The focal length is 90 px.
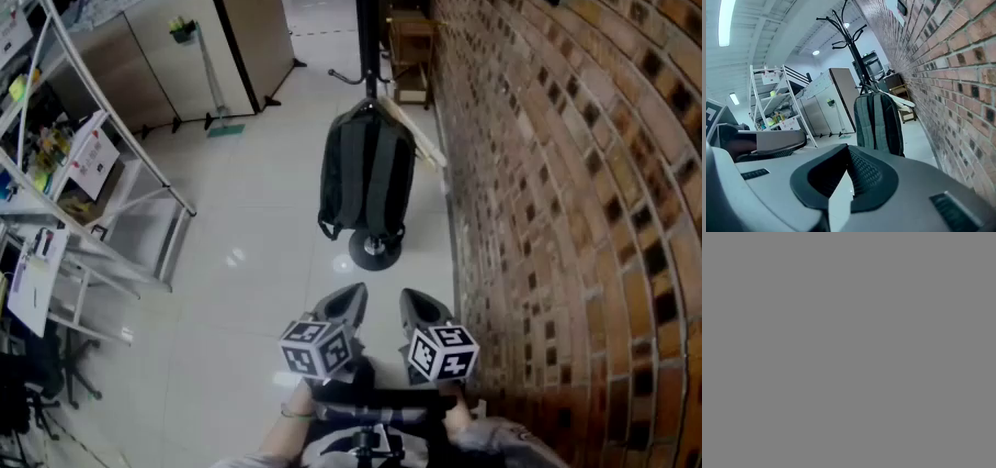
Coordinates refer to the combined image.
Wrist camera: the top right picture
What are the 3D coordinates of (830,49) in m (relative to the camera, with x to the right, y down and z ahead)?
(-1.417, -4.397, 4.808)

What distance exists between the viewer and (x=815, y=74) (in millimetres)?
5130

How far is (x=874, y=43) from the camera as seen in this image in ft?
12.607

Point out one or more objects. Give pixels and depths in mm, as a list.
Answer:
- backpack [879, 123]: 459 mm

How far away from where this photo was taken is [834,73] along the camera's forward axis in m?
1.934

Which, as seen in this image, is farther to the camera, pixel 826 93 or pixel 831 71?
pixel 826 93

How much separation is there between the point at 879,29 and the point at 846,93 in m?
1.837

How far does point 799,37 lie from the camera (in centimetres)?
112.0

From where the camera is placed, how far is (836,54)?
4.781 meters

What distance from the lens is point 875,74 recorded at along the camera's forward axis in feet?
15.084

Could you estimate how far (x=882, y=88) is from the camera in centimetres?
470.1

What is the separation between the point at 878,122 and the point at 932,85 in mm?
525

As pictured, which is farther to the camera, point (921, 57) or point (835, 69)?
point (835, 69)

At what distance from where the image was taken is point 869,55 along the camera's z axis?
4235 millimetres

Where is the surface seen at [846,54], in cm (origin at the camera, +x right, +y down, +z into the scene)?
(-27.0, -371.7, 454.2)

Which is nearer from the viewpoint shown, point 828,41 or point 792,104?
point 792,104

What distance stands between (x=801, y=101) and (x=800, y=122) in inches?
40.02

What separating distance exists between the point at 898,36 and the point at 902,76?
1.270m
